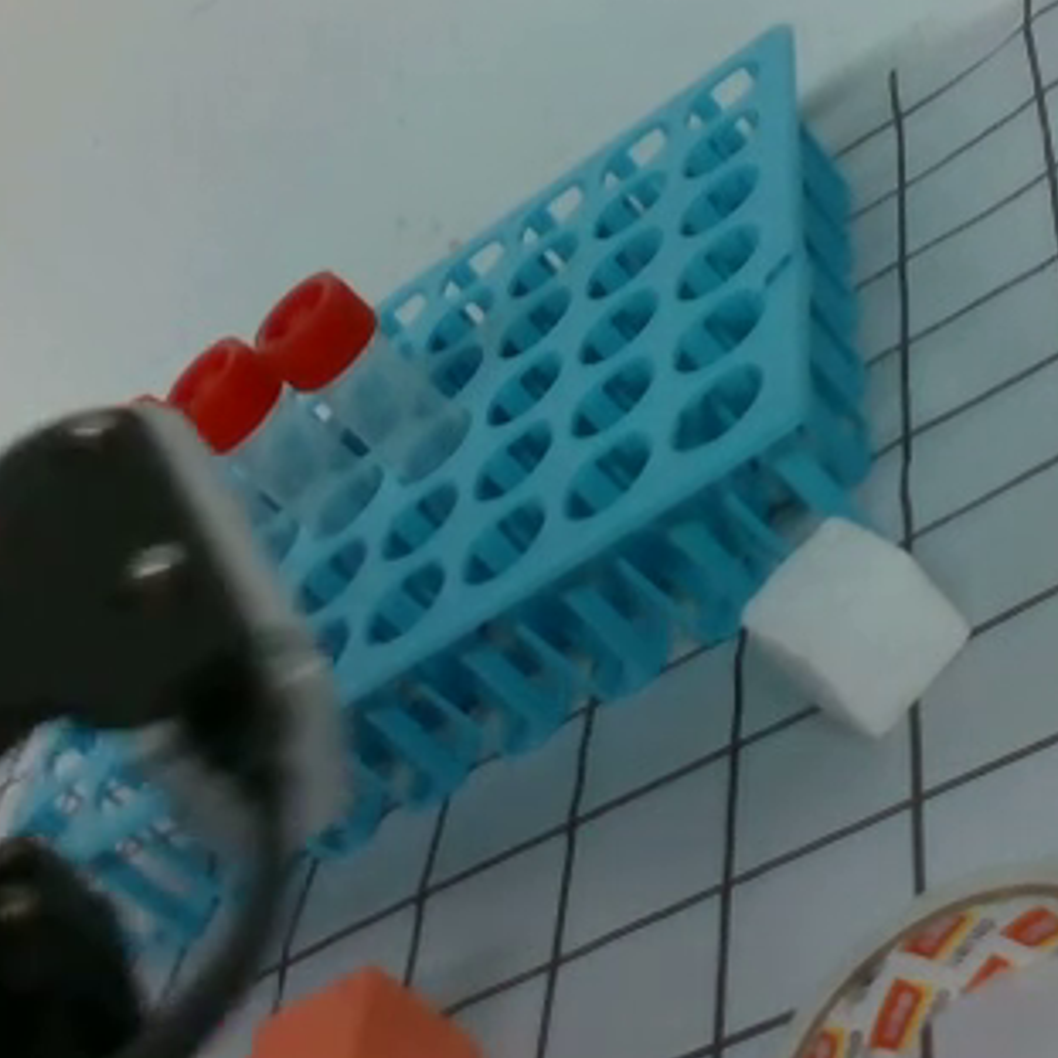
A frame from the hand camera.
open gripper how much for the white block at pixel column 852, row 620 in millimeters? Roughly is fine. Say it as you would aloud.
thirty-six millimetres
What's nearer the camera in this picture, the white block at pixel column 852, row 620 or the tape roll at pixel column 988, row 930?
the tape roll
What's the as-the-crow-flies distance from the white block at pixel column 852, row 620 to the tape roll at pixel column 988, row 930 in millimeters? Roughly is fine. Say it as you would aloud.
seventy-four millimetres
